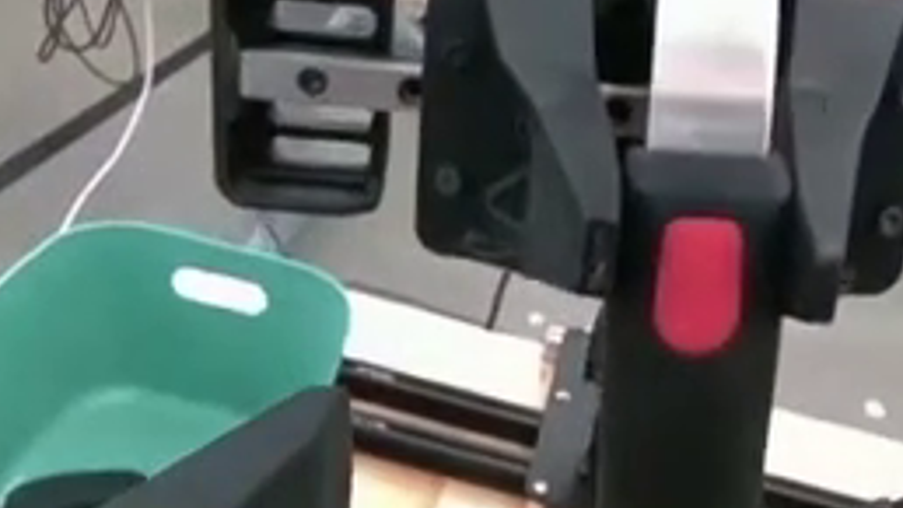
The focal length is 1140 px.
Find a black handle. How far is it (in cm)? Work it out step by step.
Position in the image: (691, 313)
Endpoints: (599, 493), (756, 504)
Span in pixels = √((756 - 599)² + (504 - 493)²) = 157 px
Physical span ≈ 2.4 cm
Distance = focal length × physical span / span in pixels = 1140 × 2.4 / 157 = 17.4 cm
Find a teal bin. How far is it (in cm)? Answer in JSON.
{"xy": [138, 341], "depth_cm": 72.2}
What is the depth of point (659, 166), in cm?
16.1
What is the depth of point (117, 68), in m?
3.25
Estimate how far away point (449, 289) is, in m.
2.66
